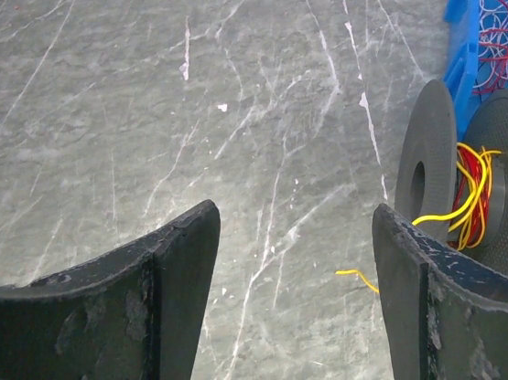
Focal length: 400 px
Laterally, the grey spool seen at (427,161) lies away from the gripper tips by 9.3 cm right.
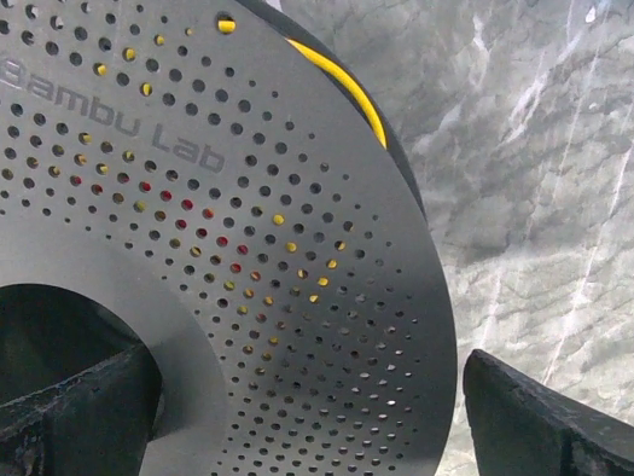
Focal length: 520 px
Laterally, the grey perforated spool lies away from the gripper tips by 2.2 cm left.
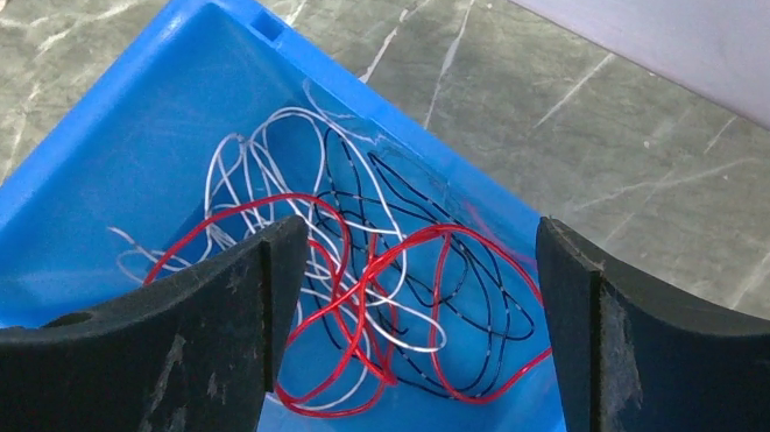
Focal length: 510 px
Laterally, the blue bin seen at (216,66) lies away from the gripper tips by 8.9 cm left.
